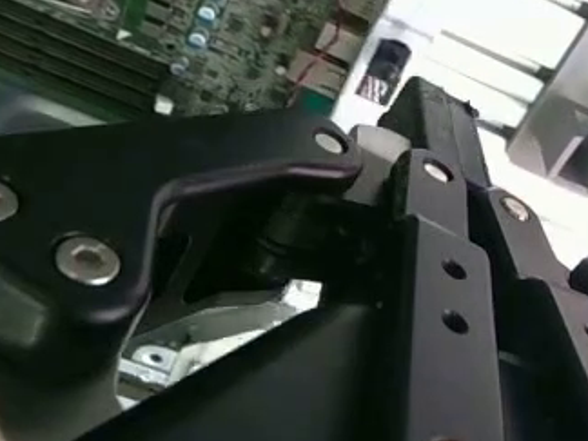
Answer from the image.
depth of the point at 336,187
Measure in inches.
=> About 4.5 inches.
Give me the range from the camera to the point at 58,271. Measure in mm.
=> About 74 millimeters.
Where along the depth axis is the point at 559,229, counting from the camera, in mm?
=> About 422 millimeters.
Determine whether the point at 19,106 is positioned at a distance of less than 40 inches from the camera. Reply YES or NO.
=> YES.
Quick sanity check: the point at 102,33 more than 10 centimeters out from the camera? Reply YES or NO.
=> YES.
